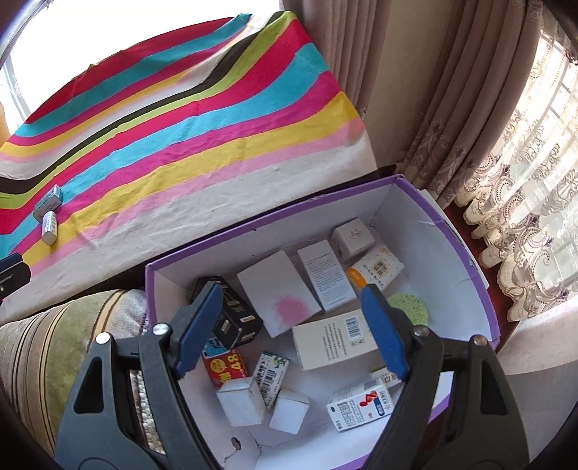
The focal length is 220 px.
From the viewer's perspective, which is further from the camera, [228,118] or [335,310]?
[228,118]

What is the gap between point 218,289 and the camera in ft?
0.356

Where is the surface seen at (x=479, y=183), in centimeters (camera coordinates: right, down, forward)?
(81.8, -18.1, 70.3)

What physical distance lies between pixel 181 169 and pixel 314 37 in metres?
0.338

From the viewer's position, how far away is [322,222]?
261 millimetres

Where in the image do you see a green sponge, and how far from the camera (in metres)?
[410, 307], 0.251 metres

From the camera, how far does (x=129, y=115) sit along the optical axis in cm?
34.0

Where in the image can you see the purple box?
(484, 286)

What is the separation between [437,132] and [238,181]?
0.803 metres

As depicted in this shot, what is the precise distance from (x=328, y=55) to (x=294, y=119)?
196 millimetres

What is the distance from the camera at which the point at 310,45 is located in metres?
0.266

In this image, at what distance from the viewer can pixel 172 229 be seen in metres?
0.202

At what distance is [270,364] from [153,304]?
0.139 metres

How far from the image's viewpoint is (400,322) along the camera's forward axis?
77 millimetres

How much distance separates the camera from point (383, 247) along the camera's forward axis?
286mm

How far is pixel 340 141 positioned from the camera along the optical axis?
272mm

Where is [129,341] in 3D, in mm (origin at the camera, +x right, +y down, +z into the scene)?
(-64, 45, 60)

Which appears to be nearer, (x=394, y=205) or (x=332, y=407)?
(x=332, y=407)

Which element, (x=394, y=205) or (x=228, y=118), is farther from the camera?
(x=228, y=118)
